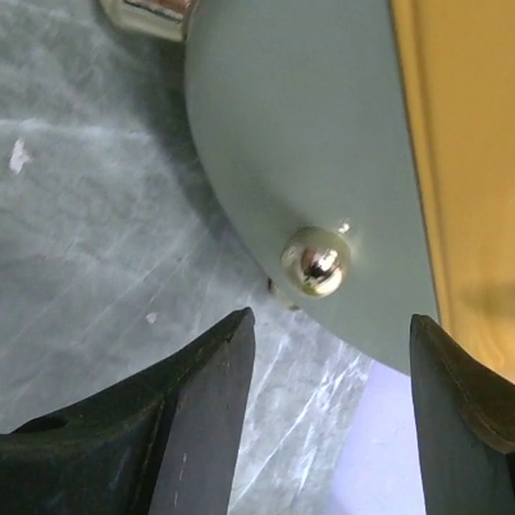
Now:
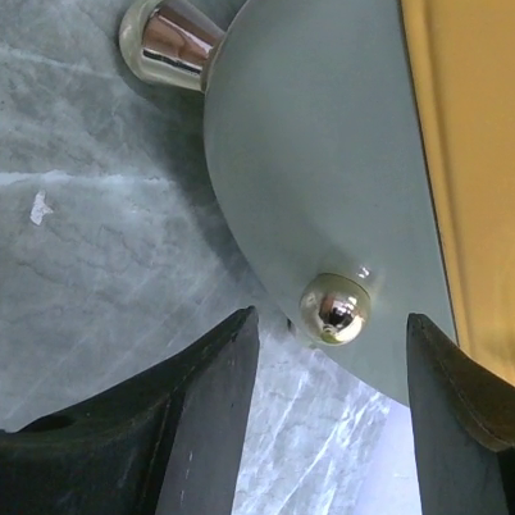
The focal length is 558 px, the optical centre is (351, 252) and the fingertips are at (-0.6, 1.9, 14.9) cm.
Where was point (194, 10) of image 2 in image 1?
out of view
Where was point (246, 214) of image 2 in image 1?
[227, 170]
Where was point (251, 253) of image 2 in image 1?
[233, 208]
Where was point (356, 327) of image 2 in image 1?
[337, 279]
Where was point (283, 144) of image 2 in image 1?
[263, 93]
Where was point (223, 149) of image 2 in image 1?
[204, 102]
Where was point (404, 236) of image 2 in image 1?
[381, 187]
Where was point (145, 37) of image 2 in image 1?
out of view
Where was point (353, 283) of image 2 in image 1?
[333, 236]
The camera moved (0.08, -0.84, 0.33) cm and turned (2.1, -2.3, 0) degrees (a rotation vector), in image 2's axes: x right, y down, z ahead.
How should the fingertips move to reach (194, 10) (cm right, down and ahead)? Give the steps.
Match in image 1: out of view, so can't triangulate
Depth by eye ≈ 15.6 cm
Right of the camera = (x - centre x) × depth / focal length = (194 - 351) × 15.6 / 558 = -4.4 cm
Down from the camera = (y - centre y) × depth / focal length = (10 - 252) × 15.6 / 558 = -6.8 cm
Offset = (right, down, depth) - fingertips = (-4.4, -6.8, 15.6) - (-0.6, 1.9, 14.9) = (-3.8, -8.7, 0.7) cm
Is that point where the fingertips would close? no
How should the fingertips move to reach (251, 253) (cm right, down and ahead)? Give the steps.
Match in image 1: (233, 208)
Lens distortion: small
Corrected for the turn = (233, 208) rotated by (-2.1, 2.3, 0) degrees = (256, 229)
Parallax in y = 229 - 253 = -24 px
Pixels from centre = 229 - 252 = -23 px
Depth = (focal length × move down - pixels from centre × move ahead) / parallax = (558 × (-0.84) - (-23) × 0.33) / (-24) = (-468.72 - (-7.59)) / (-24) = -461.13 / (-24) = 19.2 cm
Right of the camera = (x - centre x) × depth / focal length = (251 - 351) × 19.2 / 558 = -3.4 cm
Down from the camera = (y - centre y) × depth / focal length = (253 - 252) × 19.2 / 558 = 0.0 cm
Offset = (right, down, depth) - fingertips = (-3.4, 0.0, 19.2) - (-0.6, 1.9, 14.9) = (-2.8, -1.9, 4.3) cm
Is that point where the fingertips would close? no
